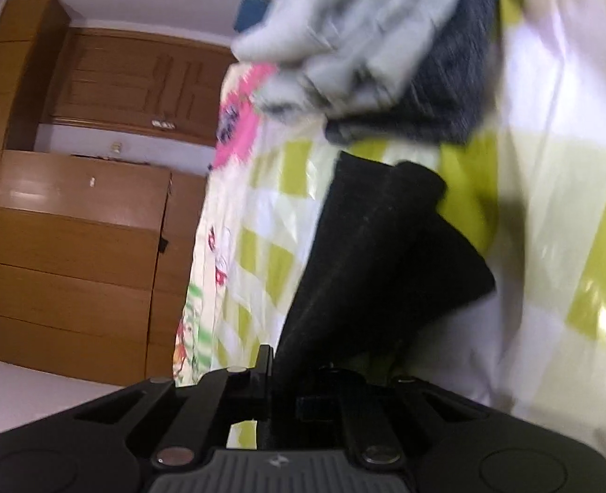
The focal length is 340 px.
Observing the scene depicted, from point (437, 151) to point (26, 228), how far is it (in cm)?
265.4

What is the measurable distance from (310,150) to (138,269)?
2.225 m

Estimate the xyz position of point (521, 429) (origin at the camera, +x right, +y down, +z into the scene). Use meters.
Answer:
(0.047, 0.037, 0.056)

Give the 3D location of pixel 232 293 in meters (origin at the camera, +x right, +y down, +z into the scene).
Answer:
(-0.113, 0.076, 0.558)

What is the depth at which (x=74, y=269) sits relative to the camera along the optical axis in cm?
208.3

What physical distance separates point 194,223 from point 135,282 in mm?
594

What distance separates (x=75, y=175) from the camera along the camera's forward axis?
6.551 ft

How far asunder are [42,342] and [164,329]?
3.379 feet

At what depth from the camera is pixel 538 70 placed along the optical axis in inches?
4.12

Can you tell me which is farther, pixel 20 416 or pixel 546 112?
pixel 20 416

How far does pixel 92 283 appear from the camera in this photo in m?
2.140

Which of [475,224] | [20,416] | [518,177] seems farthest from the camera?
[20,416]

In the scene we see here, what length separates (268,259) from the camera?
1.348 feet

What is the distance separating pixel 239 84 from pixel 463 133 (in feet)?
3.425

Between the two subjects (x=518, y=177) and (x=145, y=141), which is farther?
(x=145, y=141)

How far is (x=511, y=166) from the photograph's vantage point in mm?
120

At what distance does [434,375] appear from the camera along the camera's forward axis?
140 mm

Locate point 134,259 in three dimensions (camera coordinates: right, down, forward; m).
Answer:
(-1.149, 0.078, 2.216)

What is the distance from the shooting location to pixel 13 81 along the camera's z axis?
168.3 centimetres

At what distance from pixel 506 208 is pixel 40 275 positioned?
271.8cm

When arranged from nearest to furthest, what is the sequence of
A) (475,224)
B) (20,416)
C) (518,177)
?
(518,177) → (475,224) → (20,416)

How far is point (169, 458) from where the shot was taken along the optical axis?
5.1cm

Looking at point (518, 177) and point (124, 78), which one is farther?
point (124, 78)
